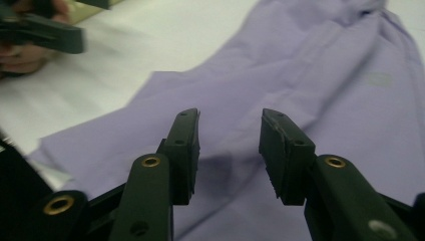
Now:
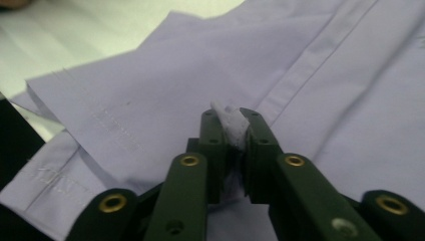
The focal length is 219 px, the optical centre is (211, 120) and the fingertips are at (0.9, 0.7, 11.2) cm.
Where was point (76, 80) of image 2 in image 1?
[81, 136]
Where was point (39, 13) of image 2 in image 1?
[49, 76]
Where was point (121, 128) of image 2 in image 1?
[117, 173]
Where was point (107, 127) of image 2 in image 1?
[106, 173]
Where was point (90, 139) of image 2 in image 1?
[93, 184]
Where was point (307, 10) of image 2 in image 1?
[268, 58]
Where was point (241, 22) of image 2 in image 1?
[212, 73]
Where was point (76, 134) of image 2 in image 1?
[81, 180]
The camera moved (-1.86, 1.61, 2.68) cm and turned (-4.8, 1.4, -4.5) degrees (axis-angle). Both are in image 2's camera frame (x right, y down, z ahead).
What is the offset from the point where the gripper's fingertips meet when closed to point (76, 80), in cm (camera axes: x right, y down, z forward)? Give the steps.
Match in image 1: (81, 136)
Lens distortion: small
Corrected for the turn = (81, 136) rotated by (4.8, -1.4, 4.5) degrees = (74, 107)
Parallax in y = 107 - 80 = 27 px
Pixels from centre = 107 - 120 = -13 px
Depth = (focal length * move down - pixels from centre * move ahead) / parallax = (219 * 1.61 - (-13) * 2.68) / 27 = (352.59 - (-34.84)) / 27 = 387.43 / 27 = 14.3 cm
Right of the camera = (x - centre x) * depth / focal length = (76 - 211) * 14.3 / 219 = -8.8 cm
Down from the camera = (y - centre y) * depth / focal length = (80 - 120) * 14.3 / 219 = -2.6 cm
Offset = (right, down, depth) - fingertips = (-8.8, -2.6, 14.3) - (0.9, 0.7, 11.2) = (-9.7, -3.3, 3.1) cm
Between the fingers? no
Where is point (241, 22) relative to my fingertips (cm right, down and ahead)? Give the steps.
Match in image 1: (212, 73)
Lens distortion: small
Corrected for the turn = (212, 73) rotated by (4.8, -1.4, 4.5) degrees = (211, 53)
Parallax in y = 53 - 22 = 31 px
Pixels from centre = 53 - 120 = -67 px
Depth = (focal length * move down - pixels from centre * move ahead) / parallax = (219 * 1.61 - (-67) * 2.68) / 31 = (352.59 - (-179.56)) / 31 = 532.15 / 31 = 17.2 cm
Right of the camera = (x - centre x) * depth / focal length = (241 - 211) * 17.2 / 219 = 2.4 cm
Down from the camera = (y - centre y) * depth / focal length = (22 - 120) * 17.2 / 219 = -7.7 cm
Offset = (right, down, depth) - fingertips = (2.4, -7.7, 17.2) - (0.9, 0.7, 11.2) = (1.5, -8.4, 6.0) cm
Between the fingers? no
